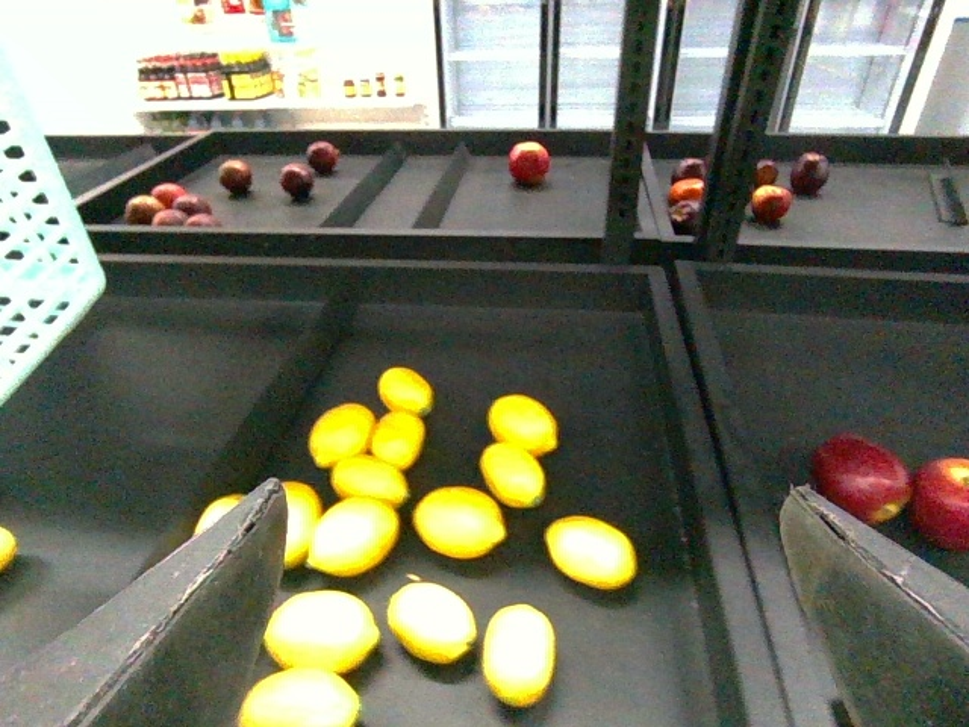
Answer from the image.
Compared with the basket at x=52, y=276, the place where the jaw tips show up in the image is lower.
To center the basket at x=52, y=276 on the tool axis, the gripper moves 305mm left and 79mm down.
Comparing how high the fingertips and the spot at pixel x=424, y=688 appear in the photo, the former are higher.
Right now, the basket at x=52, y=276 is 440mm from the gripper tips.
